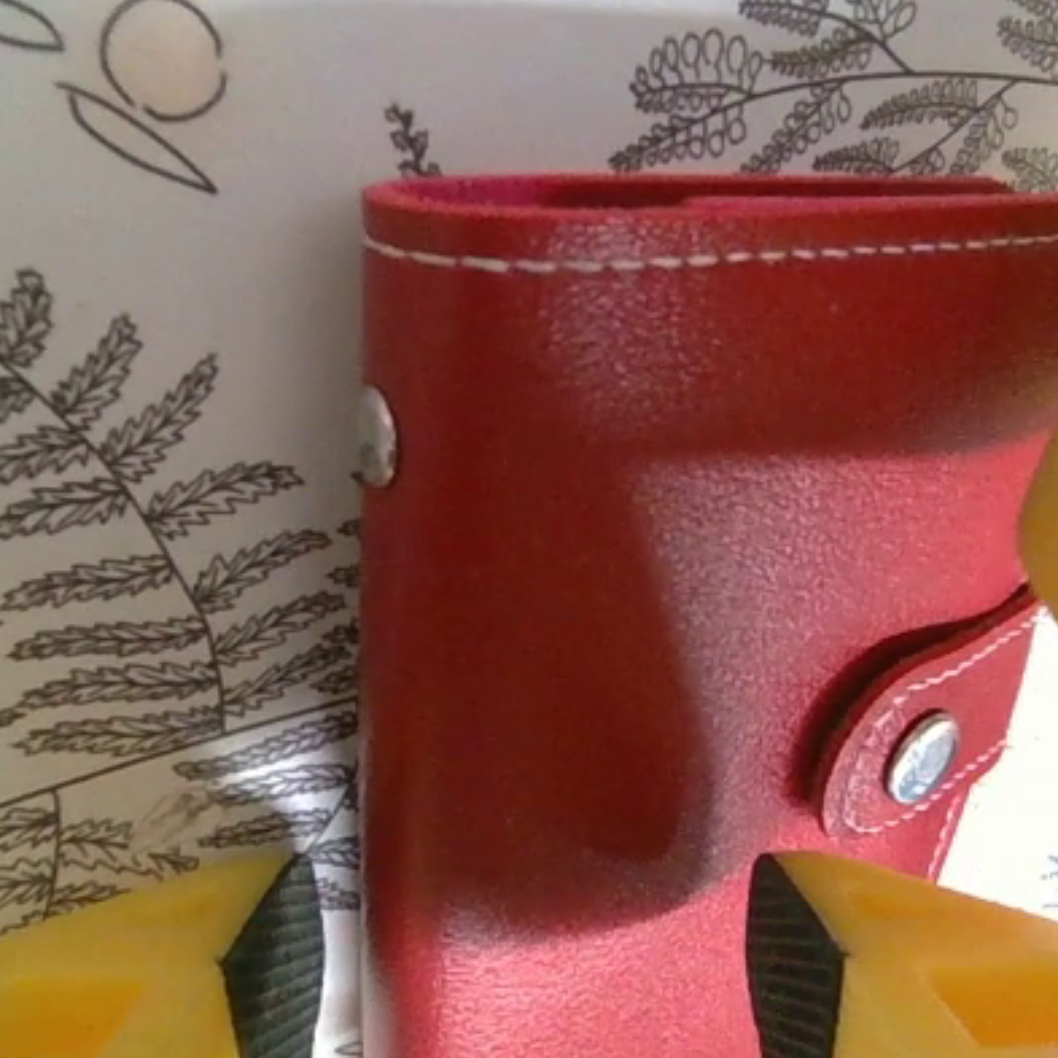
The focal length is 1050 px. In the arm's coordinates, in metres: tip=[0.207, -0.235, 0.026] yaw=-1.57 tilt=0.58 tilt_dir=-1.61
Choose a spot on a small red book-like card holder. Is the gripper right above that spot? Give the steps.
Small red book-like card holder: at (712, 432)
Going straight down, the gripper lands at: (535, 899)
Gap right in the picture ≈ 0.011 m
Gap up in the picture ≈ 0.045 m
Picture right, in the arm's axes = (cos(yaw), sin(yaw)) = (cos(-1.57), sin(-1.57)) = (0.001, -1.000)
Picture up, in the arm's axes = (-sin(yaw), cos(yaw)) = (1.000, 0.001)
Move = gap right * picture right + gap up * picture up = 0.011 * (0.001, -1.000) + 0.045 * (1.000, 0.001) = (0.045, -0.011) m
Target = tip + move = (0.207, -0.235) + (0.045, -0.011) = (0.252, -0.246) m
Length of the move = sqrt(0.045^2 + (-0.011)^2) = 0.046 m
Lined up (within 0.02 m)? 0.046 >= 0.02, so no
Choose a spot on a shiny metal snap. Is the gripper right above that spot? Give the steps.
Shiny metal snap: at (927, 749)
Going straight down, the gripper lands at: (535, 899)
Gap right in the picture ≈ 0.040 m
Gap up in the picture ≈ 0.005 m
Picture right, in the arm's axes = (cos(yaw), sin(yaw)) = (cos(-1.57), sin(-1.57)) = (0.001, -1.000)
Picture up, in the arm's axes = (-sin(yaw), cos(yaw)) = (1.000, 0.001)
Move = gap right * picture right + gap up * picture up = 0.040 * (0.001, -1.000) + 0.005 * (1.000, 0.001) = (0.005, -0.040) m
Target = tip + move = (0.207, -0.235) + (0.005, -0.040) = (0.212, -0.275) m
Length of the move = sqrt(0.005^2 + (-0.040)^2) = 0.040 m
Lined up (within 0.02 m)? 0.040 >= 0.02, so no
